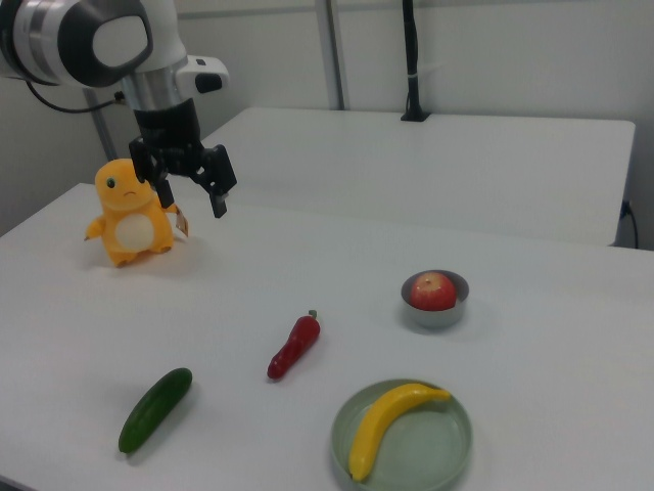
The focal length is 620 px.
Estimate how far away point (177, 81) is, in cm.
73.9
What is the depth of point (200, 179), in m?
0.817
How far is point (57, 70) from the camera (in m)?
0.637
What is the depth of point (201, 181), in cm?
81.8
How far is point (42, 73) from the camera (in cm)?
65.7
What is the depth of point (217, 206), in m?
0.846
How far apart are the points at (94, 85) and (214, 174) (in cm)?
19.5
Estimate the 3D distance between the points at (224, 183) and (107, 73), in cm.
21.3
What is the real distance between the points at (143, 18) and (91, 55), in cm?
7.9
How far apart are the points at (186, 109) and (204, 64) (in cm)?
6.0
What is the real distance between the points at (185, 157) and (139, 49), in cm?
17.2
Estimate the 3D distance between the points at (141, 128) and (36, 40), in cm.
17.6
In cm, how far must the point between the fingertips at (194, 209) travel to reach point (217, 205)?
5.3
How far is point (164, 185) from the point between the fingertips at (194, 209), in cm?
5.5
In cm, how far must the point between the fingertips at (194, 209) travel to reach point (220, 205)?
5.8
